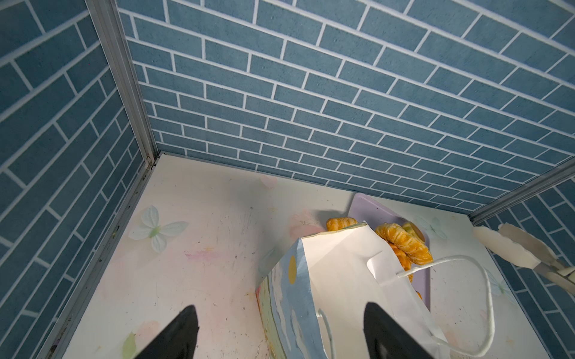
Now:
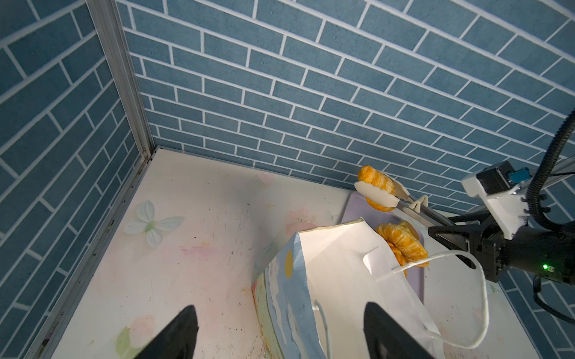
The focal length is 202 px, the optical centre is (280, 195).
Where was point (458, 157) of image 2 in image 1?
[463, 156]
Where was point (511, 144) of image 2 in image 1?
[517, 142]
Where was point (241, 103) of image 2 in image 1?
[242, 108]
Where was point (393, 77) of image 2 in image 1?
[395, 78]
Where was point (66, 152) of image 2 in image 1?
[72, 161]
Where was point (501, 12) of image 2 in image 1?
[503, 10]
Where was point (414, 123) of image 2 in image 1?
[416, 123]
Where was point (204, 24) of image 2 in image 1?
[205, 32]
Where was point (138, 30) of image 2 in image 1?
[140, 39]
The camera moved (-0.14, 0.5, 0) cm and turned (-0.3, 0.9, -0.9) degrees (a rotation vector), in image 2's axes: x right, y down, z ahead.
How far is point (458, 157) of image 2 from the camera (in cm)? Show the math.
In image 1: (463, 156)
Lens distortion: small
Without the rotation = (463, 156) rotated by (0.3, -0.9, 0.9) degrees = (458, 158)
Shift in y = 158 − 157 = 1 px, too small to triangulate
Estimated depth ≈ 59.9 cm
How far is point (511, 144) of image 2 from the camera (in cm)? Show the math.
In image 1: (517, 142)
Lens distortion: small
Without the rotation = (517, 142) rotated by (0.3, -0.9, 0.9) degrees = (511, 145)
Shift in y = 145 − 144 = 1 px, too small to triangulate
Estimated depth ≈ 56.2 cm
